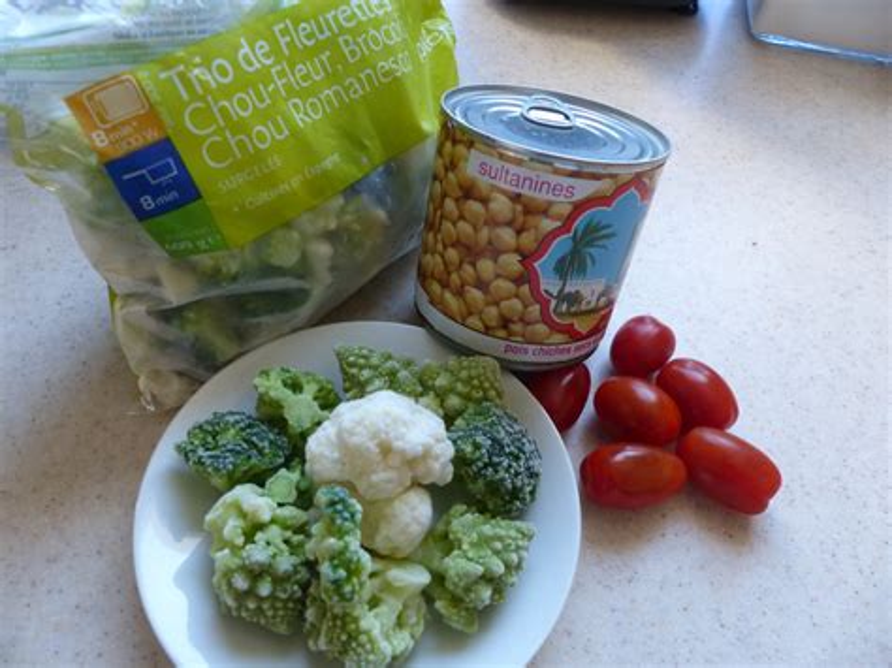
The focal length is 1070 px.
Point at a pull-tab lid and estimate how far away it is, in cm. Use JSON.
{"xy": [557, 127], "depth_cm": 41.0}
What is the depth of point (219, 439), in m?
0.385
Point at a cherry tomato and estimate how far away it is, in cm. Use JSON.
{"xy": [631, 477], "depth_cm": 41.2}
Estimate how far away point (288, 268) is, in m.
0.428
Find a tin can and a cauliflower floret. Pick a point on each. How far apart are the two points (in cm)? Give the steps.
Tin can: pixel (533, 222), depth ≈ 39.7 cm
Cauliflower floret: pixel (381, 446), depth ≈ 37.0 cm
Difference in the image plane ≈ 9.7 cm
Depth difference = 39.7 - 37.0 = 2.7 cm
Total distance = √(difference in the image plane² + depth difference²) = √(9.7² + 2.7²) = 10.1 cm
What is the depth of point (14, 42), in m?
0.371
